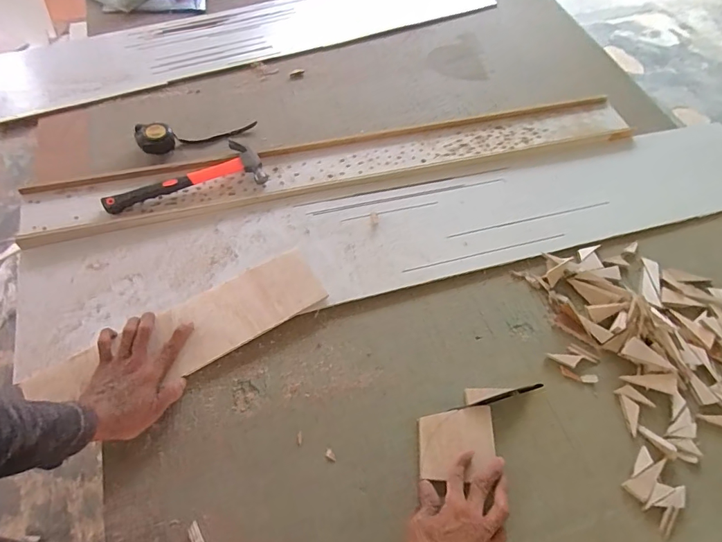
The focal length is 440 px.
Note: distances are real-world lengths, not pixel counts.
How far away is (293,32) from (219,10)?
20.5cm

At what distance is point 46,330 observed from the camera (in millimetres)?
609

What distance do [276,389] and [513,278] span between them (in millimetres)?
419

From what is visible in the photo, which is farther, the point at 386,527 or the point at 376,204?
the point at 376,204

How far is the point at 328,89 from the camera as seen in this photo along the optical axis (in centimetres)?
93.7

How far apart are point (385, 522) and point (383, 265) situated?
0.363 m

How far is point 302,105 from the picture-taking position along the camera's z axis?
0.916m

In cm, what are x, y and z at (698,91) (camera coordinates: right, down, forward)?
(160.3, -85.3, 216.1)

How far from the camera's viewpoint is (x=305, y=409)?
601 millimetres

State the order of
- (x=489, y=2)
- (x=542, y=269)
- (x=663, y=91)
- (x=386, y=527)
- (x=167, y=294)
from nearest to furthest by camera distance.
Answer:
(x=386, y=527) < (x=167, y=294) < (x=542, y=269) < (x=489, y=2) < (x=663, y=91)

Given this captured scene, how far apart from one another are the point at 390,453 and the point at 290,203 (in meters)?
0.430

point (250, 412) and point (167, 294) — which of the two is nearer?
point (250, 412)

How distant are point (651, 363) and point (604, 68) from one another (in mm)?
671

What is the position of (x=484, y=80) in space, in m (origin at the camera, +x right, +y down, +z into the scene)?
(0.277, -0.431, 1.008)

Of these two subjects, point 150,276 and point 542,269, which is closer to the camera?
point 150,276

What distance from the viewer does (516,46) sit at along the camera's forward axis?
1.058 metres

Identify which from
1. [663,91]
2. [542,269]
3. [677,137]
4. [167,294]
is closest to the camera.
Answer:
[167,294]

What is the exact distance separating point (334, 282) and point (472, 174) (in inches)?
13.83

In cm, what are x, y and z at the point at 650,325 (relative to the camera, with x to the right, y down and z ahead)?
(42.9, 8.1, 67.1)

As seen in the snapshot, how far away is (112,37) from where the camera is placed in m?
0.944

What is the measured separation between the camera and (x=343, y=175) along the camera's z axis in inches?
31.65

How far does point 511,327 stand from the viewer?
695mm

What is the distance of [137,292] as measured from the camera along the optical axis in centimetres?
65.3
